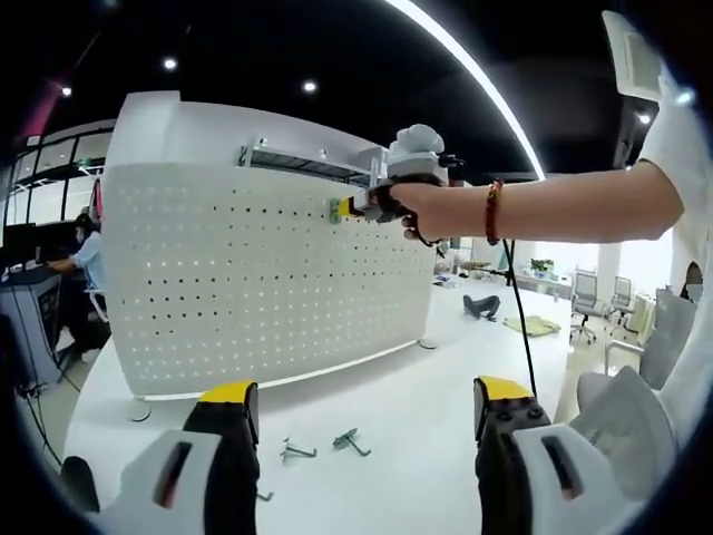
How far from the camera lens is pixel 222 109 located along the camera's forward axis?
6.225ft

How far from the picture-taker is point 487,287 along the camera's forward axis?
1.618 metres

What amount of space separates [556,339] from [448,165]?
801 mm

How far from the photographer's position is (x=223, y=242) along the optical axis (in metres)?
0.296

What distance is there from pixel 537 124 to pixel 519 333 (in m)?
3.466

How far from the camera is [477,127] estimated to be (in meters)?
2.930

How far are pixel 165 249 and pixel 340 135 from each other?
337.7cm

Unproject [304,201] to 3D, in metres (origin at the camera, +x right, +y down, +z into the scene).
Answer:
(-0.093, -0.117, 0.364)

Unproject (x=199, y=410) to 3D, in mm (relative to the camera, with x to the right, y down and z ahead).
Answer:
(-66, 56, 67)

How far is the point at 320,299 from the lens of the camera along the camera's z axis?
0.417 metres

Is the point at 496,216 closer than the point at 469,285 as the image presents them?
Yes

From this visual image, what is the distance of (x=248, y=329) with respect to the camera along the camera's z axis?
342 millimetres

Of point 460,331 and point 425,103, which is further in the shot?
point 425,103

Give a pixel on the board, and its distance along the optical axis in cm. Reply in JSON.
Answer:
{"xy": [245, 268], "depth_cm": 32.5}

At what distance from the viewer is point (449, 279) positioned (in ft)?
5.978

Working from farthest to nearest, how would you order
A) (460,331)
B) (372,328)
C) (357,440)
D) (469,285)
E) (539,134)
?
1. (539,134)
2. (469,285)
3. (460,331)
4. (372,328)
5. (357,440)

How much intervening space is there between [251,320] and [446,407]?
0.368 m

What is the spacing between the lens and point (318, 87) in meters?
2.274
